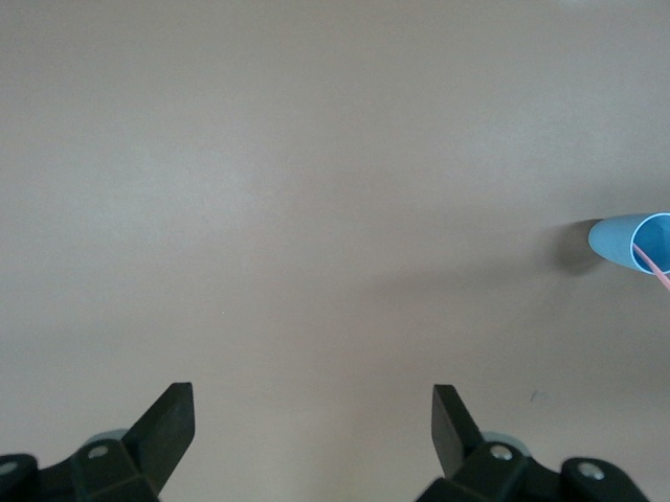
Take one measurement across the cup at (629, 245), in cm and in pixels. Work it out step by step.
Actual size ≈ 6.9 cm
Opposite edges: (629, 215), (629, 267)
Size in the image = 267 - 215 = 52 px
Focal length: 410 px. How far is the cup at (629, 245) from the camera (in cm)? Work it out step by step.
Depth = focal length × actual size / size in the image = 410 × 6.9 / 52 = 54.4 cm
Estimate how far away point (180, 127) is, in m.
0.566
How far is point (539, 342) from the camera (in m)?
0.620
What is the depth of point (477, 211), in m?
0.591
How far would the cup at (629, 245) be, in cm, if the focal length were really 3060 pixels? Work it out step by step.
Depth = focal length × actual size / size in the image = 3060 × 6.9 / 52 = 406.0 cm
